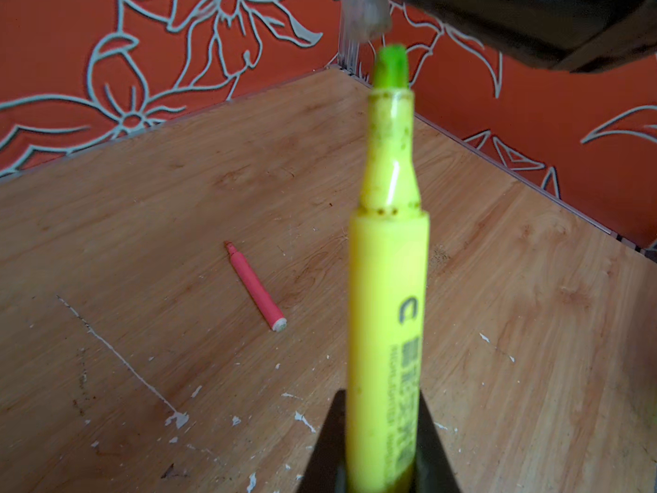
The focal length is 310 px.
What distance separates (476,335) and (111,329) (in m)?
0.364

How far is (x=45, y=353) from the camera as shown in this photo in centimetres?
31.6

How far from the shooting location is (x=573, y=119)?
0.461 meters

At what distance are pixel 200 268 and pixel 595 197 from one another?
63.4 cm

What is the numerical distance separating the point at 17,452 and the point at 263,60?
0.578 metres

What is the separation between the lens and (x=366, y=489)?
67 millimetres

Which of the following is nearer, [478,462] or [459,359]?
[478,462]

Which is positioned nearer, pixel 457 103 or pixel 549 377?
pixel 549 377

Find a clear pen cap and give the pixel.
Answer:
[360,6]

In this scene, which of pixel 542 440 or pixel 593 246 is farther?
pixel 593 246

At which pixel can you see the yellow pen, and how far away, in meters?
(389,273), 0.053 meters

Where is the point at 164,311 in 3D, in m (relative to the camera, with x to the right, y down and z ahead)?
(-0.158, 0.058, 0.341)

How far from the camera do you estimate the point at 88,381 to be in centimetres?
30.3

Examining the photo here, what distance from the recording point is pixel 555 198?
0.498 m

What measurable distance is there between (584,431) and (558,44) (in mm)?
354

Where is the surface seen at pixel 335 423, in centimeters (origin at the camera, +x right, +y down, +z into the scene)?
(0.3, 4.3, 8.5)

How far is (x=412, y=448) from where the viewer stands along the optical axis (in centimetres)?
6.8

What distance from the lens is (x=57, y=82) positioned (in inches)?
17.03

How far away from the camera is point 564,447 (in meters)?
0.274
